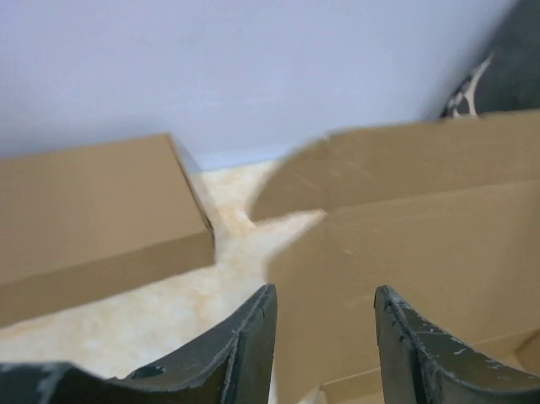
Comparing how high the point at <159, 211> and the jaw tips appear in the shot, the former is higher.
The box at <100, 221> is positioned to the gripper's left.
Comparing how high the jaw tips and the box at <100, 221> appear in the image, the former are lower.
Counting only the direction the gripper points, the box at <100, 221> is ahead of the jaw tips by 21.4 cm.
